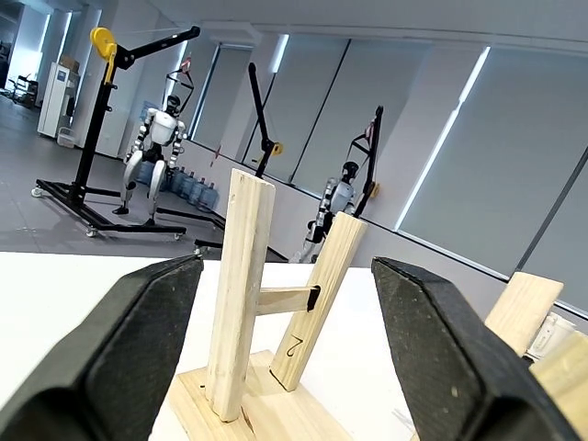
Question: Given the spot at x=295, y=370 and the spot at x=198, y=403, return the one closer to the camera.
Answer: spot at x=198, y=403

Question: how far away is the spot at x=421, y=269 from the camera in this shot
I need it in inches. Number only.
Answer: 3.2

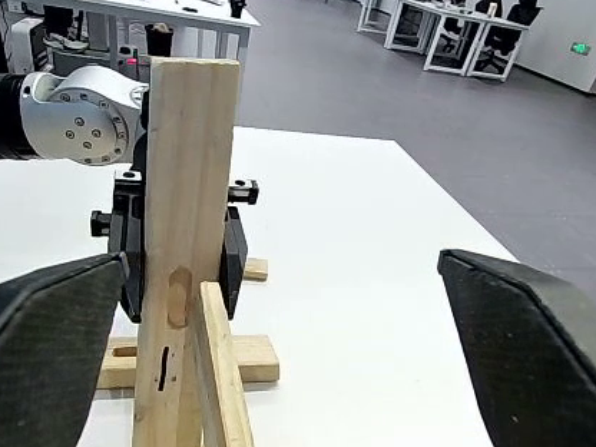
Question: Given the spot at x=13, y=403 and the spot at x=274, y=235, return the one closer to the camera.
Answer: spot at x=13, y=403

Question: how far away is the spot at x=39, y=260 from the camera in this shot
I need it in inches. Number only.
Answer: 16.1

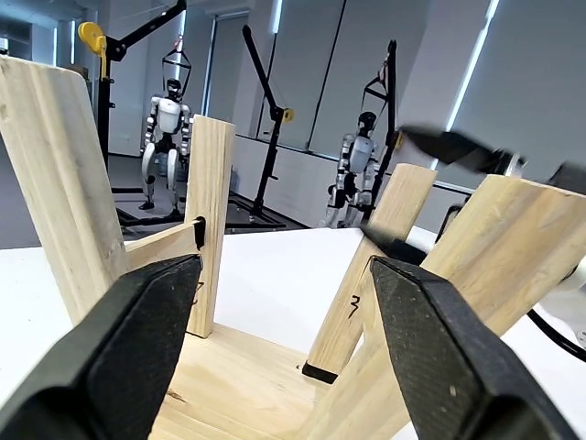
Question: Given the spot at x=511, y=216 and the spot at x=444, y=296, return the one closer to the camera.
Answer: spot at x=444, y=296

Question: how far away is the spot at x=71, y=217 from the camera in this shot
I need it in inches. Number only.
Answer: 4.6

